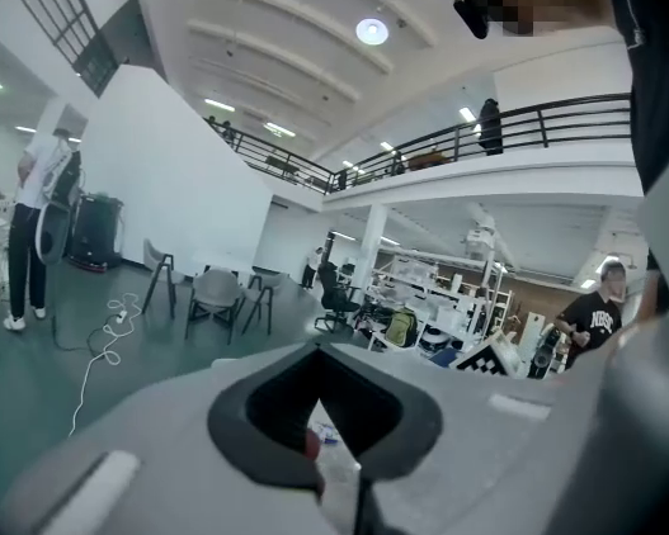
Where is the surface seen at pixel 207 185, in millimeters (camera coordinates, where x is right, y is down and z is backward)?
(-2075, -1328, -2579)

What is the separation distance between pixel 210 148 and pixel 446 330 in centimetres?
429.9

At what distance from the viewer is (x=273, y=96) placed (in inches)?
186.51

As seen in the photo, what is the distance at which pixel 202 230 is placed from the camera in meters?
2.70

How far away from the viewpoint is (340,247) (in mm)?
7787

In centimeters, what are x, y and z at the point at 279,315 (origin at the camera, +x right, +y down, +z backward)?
(-87.2, 78.5, -301.1)

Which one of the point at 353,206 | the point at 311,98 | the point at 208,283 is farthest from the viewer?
the point at 311,98

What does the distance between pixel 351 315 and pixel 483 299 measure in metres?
2.11

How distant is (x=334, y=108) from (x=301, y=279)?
19.085ft

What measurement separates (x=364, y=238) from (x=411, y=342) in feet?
6.65

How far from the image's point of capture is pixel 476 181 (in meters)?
1.89

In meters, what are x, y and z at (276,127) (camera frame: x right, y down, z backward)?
(-2.154, -5.359, -5.997)

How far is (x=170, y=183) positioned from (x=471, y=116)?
646.1cm

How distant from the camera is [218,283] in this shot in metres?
1.53

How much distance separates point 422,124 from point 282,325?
6.55 metres

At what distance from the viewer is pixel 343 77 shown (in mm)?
3849

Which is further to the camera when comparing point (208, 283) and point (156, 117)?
point (156, 117)

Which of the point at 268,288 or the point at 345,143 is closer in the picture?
the point at 268,288

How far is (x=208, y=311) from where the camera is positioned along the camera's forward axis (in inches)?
81.62

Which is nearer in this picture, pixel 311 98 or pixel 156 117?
pixel 156 117

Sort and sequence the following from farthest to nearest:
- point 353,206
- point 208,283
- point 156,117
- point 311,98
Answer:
point 311,98, point 353,206, point 156,117, point 208,283

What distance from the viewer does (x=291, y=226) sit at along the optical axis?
5.77m

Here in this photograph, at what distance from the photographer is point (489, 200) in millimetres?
1917
